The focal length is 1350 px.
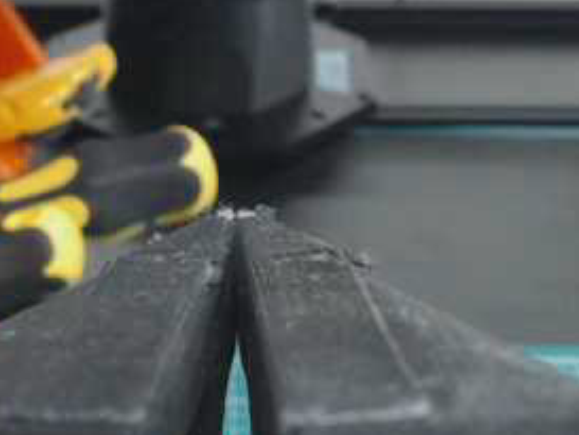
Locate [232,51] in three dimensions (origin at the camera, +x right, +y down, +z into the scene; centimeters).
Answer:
(-3.3, -9.5, 77.4)

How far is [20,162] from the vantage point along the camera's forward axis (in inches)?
18.65

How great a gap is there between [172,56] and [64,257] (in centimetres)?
41.1

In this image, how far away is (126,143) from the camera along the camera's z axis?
411mm

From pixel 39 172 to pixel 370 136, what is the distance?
0.43 m

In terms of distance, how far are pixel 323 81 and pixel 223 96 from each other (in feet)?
0.26

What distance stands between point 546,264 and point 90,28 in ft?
1.14

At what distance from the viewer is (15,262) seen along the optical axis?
0.38 meters

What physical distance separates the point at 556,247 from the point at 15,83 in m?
0.34

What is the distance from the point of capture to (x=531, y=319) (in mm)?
663

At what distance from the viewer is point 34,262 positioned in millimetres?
377

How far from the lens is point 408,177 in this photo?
77.5cm

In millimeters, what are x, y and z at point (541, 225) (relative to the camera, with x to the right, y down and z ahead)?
(137, 5, 737)

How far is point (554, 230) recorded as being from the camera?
733mm

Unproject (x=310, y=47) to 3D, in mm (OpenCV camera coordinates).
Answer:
(13, -104, 822)

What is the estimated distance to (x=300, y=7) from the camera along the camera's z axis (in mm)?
797

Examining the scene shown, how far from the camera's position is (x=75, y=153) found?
41.0 centimetres
